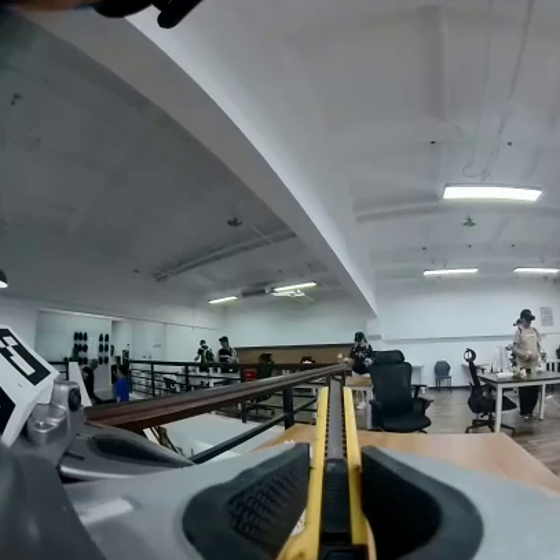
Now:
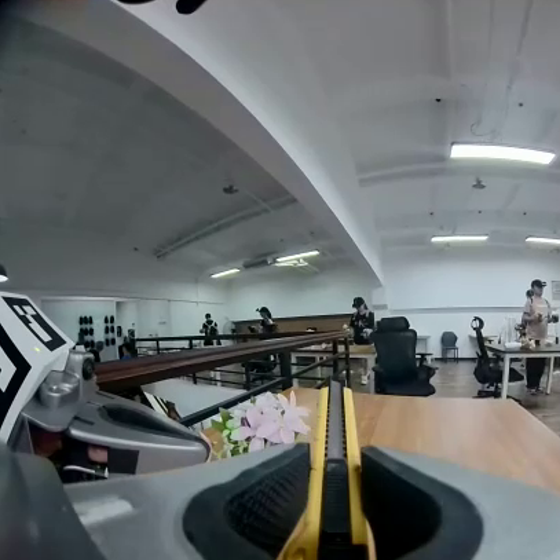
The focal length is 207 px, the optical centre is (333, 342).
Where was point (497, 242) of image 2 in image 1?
[487, 274]
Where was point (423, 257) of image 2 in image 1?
[416, 290]
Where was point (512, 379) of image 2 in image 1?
[505, 407]
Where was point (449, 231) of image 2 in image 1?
[440, 265]
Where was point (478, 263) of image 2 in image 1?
[468, 294]
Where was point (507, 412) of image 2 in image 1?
[498, 446]
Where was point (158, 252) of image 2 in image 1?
[158, 275]
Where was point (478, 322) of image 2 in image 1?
[470, 354]
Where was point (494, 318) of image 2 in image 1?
[486, 347]
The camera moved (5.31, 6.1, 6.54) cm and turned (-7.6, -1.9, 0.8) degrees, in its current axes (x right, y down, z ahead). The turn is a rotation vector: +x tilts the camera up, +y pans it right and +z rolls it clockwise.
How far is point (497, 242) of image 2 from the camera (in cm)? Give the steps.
In image 1: (487, 274)
Lens distortion: too large to triangulate
Depth by eye: about 418.9 cm
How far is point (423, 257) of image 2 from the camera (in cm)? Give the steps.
In image 1: (416, 290)
Lens distortion: too large to triangulate
Depth by eye: about 527.2 cm
